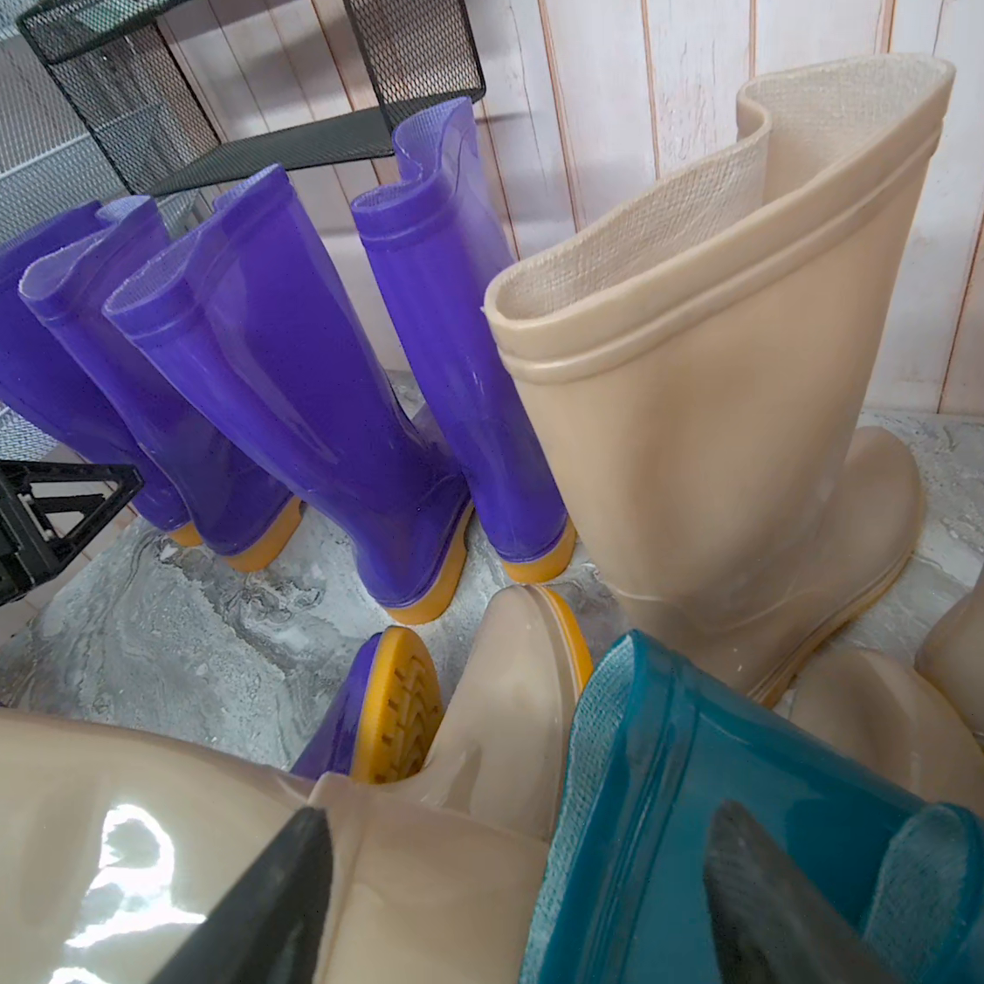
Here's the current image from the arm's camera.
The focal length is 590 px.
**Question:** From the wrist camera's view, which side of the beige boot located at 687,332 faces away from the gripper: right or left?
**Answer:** right

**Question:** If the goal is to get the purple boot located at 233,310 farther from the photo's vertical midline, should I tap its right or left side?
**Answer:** right

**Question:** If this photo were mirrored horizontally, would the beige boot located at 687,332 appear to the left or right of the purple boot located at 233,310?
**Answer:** left

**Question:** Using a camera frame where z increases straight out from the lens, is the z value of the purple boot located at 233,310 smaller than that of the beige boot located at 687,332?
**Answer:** no

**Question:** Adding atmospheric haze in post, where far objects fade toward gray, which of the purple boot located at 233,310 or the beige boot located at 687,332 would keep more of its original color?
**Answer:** the beige boot

